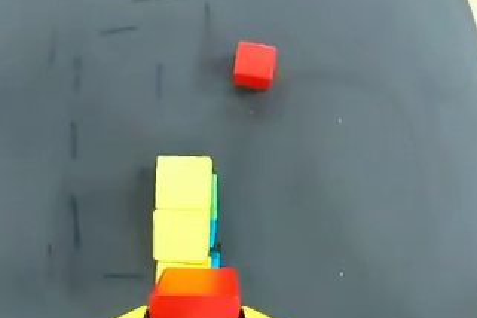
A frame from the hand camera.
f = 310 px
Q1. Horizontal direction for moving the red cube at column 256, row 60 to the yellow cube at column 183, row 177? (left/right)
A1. Left.

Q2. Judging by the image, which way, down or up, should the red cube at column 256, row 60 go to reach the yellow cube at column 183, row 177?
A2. Down.

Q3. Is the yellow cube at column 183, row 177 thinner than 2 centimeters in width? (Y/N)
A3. N.

